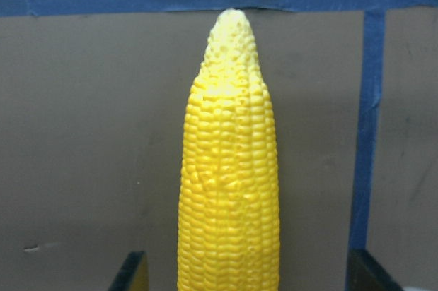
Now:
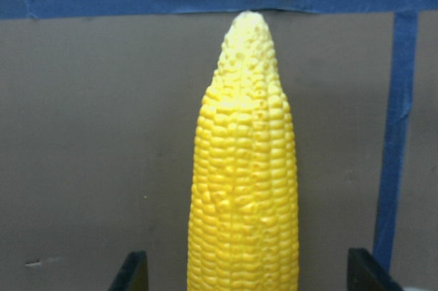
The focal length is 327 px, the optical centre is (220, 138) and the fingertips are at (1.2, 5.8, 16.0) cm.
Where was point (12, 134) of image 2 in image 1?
[12, 125]
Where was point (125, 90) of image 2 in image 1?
[119, 82]
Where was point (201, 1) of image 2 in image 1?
[189, 0]
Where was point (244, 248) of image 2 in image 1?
[228, 222]
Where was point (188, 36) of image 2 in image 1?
[177, 32]
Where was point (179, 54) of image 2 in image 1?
[169, 49]
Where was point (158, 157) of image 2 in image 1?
[150, 145]
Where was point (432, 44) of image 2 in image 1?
[399, 39]
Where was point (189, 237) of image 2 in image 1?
[179, 217]
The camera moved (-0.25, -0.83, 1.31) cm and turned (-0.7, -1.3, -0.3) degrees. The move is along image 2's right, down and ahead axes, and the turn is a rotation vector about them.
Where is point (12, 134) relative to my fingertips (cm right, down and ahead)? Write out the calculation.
Match in image 1: (12, 125)
Lens distortion: small
With the camera's turn undone = (12, 125) rotated by (0.7, 1.3, 0.3) degrees = (22, 120)
Shift in y = 120 - 134 = -14 px
Pixels from centre = 120 - 138 = -18 px
Depth = (focal length * move down - pixels from centre * move ahead) / shift = (327 * (-0.83) - (-18) * 1.31) / (-14) = (-271.41 - (-23.58)) / (-14) = -247.83 / (-14) = 17.7 cm
Right of the camera = (x - centre x) * depth / focal length = (12 - 220) * 17.7 / 327 = -11.3 cm
Down from the camera = (y - centre y) * depth / focal length = (134 - 138) * 17.7 / 327 = -0.2 cm
From the fingertips = (right, down, depth) - fingertips = (-11.3, -0.2, 17.7) - (1.2, 5.8, 16.0) = (-12.5, -6.0, 1.7) cm
Is that point where the fingertips would close? no
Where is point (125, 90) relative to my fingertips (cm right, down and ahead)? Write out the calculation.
Match in image 1: (119, 82)
Lens distortion: small, but there's too little parallax to triangulate reliably
Depth: about 16.1 cm
Right of the camera = (x - centre x) * depth / focal length = (125 - 220) * 16.1 / 327 = -4.7 cm
Down from the camera = (y - centre y) * depth / focal length = (90 - 138) * 16.1 / 327 = -2.4 cm
From the fingertips = (right, down, depth) - fingertips = (-4.7, -2.4, 16.1) - (1.2, 5.8, 16.0) = (-5.9, -8.2, 0.1) cm
Is that point where the fingertips would close? no
